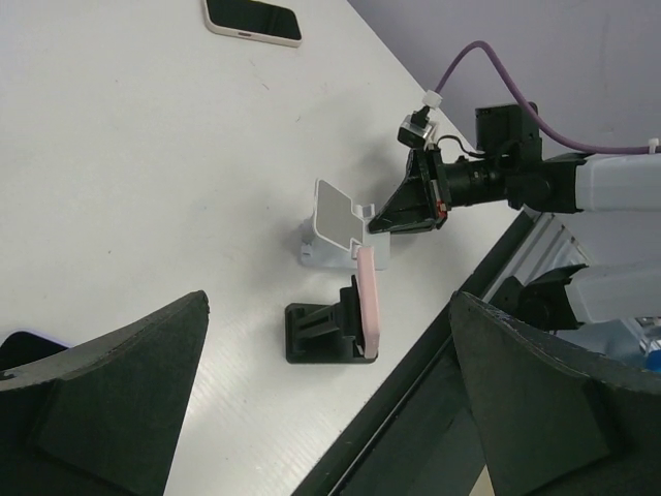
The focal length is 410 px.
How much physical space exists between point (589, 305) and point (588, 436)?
457 mm

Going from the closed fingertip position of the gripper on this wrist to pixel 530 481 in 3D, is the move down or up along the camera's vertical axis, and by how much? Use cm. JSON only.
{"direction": "down", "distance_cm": 3.4}

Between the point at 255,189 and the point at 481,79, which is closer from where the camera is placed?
the point at 255,189

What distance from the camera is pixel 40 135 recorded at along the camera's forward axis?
43.3 centimetres

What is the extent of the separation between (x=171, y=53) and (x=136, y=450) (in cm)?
57.5

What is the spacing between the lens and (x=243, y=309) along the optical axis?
0.459 metres

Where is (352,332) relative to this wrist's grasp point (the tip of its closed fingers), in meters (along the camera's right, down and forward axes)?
(0.020, 0.056, 0.231)

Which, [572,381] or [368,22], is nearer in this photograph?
[572,381]

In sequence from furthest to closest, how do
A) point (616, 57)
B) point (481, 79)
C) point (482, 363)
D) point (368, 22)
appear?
point (368, 22)
point (481, 79)
point (616, 57)
point (482, 363)

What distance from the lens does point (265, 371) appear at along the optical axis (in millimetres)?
444

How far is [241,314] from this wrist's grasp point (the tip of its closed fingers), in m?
0.326

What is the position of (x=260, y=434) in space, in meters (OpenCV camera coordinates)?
(-0.075, 0.186, 0.418)

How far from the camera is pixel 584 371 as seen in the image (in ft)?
0.251

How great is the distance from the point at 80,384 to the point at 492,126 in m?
0.507

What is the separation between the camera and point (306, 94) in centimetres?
62.1

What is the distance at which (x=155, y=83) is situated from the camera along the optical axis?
51.6 cm

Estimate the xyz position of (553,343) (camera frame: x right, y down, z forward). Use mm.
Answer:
(52, 21, 95)

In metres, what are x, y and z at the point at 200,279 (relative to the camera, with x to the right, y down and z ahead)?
(-0.147, 0.028, 0.450)

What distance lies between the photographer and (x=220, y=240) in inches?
18.77

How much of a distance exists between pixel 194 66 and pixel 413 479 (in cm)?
59.7

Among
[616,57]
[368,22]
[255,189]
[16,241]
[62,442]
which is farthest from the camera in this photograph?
[368,22]

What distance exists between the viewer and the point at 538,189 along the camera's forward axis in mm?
447

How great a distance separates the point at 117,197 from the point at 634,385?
0.483 m

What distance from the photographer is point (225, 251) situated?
47.5 centimetres

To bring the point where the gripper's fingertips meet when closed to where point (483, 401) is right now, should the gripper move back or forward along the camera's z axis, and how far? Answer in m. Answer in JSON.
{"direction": "back", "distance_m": 0.031}

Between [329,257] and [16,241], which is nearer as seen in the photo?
[16,241]

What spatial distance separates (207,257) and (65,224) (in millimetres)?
144
